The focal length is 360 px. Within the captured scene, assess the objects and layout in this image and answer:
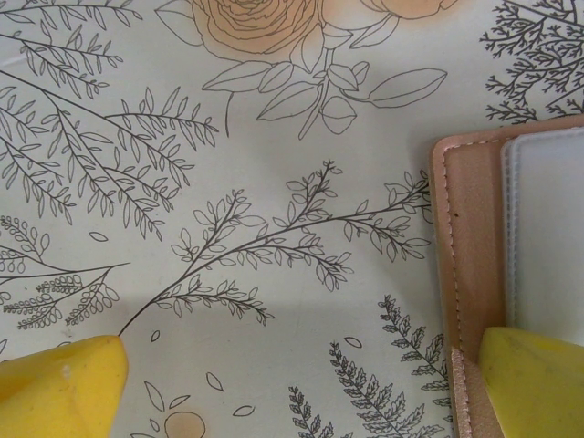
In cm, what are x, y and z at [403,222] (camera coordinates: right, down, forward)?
(2.9, 0.1, 9.5)

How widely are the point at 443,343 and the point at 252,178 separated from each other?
0.070m

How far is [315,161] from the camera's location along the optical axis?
0.316 ft

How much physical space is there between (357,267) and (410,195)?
2.4 centimetres

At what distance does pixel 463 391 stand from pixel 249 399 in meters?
0.060

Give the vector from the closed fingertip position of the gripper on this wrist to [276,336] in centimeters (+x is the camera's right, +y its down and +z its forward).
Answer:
(-0.7, -0.1, 0.8)

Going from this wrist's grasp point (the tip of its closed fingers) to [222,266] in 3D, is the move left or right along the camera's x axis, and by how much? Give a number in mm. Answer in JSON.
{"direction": "left", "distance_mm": 23}

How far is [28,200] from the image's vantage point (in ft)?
0.346

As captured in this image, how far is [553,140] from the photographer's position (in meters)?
0.088

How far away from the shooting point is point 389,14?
0.091 m

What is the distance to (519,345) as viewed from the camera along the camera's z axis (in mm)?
78

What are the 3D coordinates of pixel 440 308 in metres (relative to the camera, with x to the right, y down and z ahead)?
(0.040, 0.024, 0.097)

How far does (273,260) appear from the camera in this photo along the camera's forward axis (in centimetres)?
10.0

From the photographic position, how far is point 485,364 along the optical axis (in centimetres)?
9.2

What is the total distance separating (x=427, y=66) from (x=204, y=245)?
0.077 m

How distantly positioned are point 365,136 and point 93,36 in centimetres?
8.1

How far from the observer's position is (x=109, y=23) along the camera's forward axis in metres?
0.098

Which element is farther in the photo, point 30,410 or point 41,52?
point 41,52

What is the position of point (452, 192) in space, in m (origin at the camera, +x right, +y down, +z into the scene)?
(0.040, -0.007, 0.091)

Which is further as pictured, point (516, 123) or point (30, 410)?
point (516, 123)

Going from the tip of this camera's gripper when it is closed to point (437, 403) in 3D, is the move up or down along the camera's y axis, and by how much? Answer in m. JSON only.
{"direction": "down", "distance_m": 0.017}

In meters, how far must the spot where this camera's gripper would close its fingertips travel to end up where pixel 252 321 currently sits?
0.017

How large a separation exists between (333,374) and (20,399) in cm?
7.2

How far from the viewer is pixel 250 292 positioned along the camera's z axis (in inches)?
3.99
